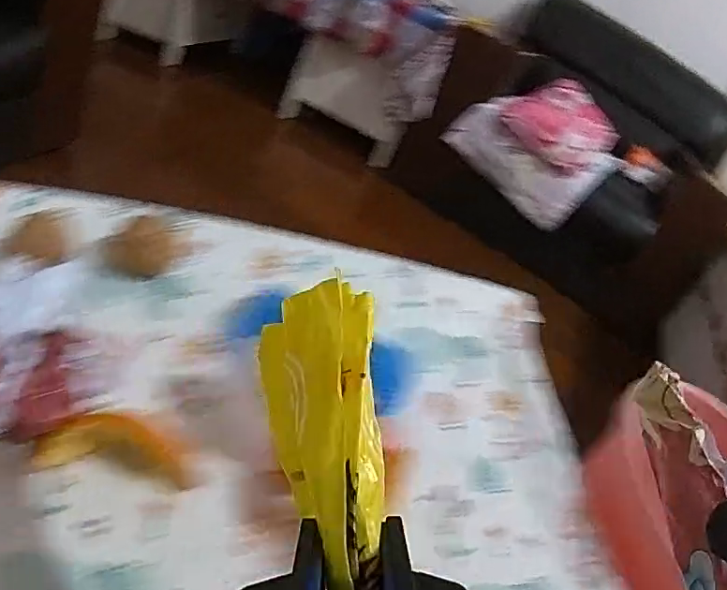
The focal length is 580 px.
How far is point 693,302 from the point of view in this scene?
1.373 meters

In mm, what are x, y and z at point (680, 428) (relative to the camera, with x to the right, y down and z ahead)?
(100, 38, 158)

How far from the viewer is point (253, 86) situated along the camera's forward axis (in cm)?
199.3

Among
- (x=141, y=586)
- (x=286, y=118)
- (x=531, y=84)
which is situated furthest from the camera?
(x=286, y=118)

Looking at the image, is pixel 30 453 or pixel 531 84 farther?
pixel 531 84

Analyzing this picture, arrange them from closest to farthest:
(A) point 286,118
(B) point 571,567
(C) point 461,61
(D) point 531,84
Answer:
(B) point 571,567
(C) point 461,61
(D) point 531,84
(A) point 286,118

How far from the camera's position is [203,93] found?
181.2cm

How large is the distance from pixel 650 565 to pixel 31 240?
355 millimetres

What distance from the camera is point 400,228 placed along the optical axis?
154.3 centimetres

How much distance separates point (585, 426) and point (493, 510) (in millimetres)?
1014

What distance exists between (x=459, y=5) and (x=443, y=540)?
2.129 meters

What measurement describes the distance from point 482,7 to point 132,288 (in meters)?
2.051

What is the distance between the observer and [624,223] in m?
1.437

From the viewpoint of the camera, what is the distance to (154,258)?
288 mm

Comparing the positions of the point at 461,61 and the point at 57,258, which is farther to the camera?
the point at 461,61

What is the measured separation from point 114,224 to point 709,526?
0.318 metres

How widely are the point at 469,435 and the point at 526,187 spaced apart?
1286 mm

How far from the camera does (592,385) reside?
1.313 meters

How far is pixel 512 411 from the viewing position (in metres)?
0.332

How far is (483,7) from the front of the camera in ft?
6.348

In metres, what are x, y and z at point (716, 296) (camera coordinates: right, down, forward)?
(0.882, -0.030, 1.260)

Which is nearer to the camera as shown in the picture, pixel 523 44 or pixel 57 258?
pixel 57 258

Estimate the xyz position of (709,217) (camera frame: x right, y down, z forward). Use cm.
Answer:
(91.4, -24.1, 133.7)
